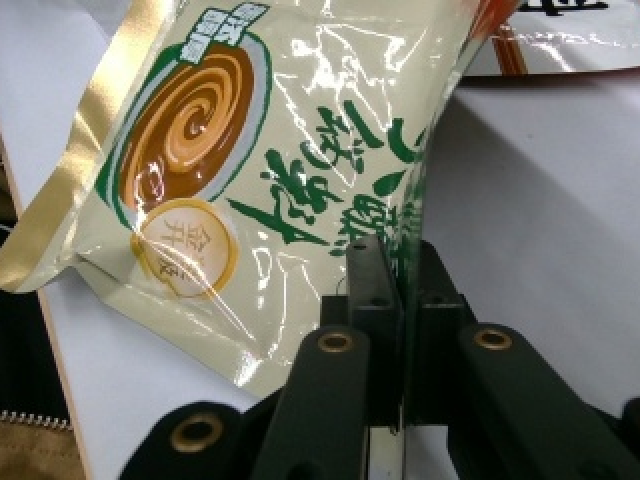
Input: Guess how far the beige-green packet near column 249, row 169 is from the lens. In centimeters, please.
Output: 12.4 cm
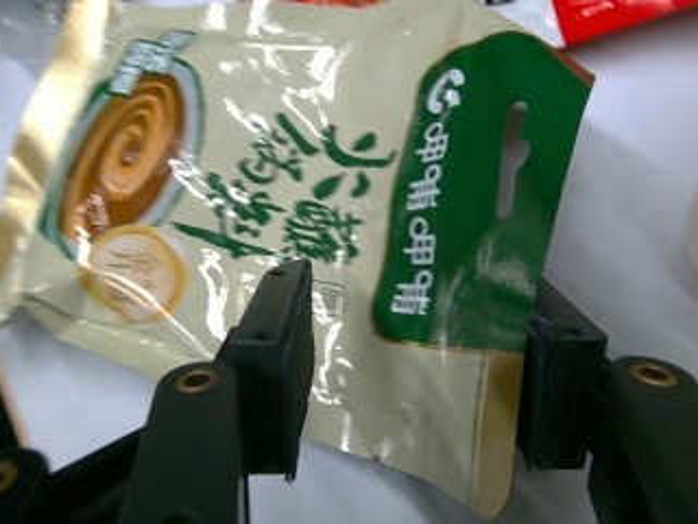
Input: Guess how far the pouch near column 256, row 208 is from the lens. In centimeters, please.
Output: 13.6 cm
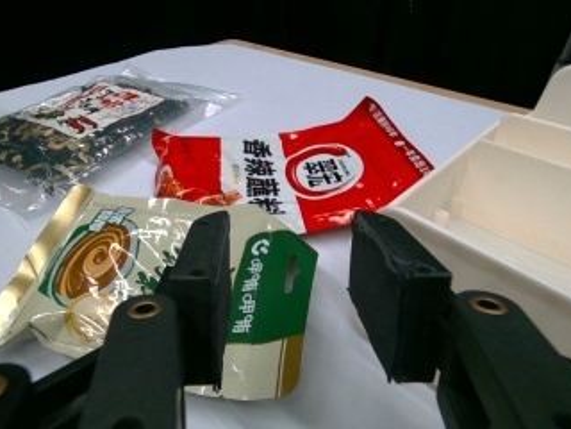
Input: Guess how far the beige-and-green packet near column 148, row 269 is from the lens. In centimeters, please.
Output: 22.5 cm
